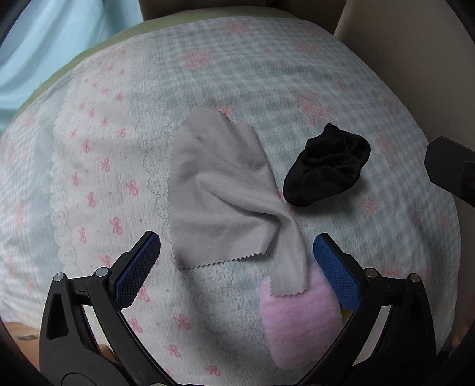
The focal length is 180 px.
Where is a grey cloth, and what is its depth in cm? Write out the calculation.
Position in the image: (228, 212)
Endpoints: (168, 211), (279, 196)
Span in the image = √((279 − 168)² + (211 − 196)²) = 112 px
Real span ≈ 8.5 cm
Distance from the camera = focal length × real span / span in the image = 180 × 8.5 / 112 = 13.7 cm
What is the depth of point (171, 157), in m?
0.14
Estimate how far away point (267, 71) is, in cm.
18.4
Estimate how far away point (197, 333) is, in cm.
10.3
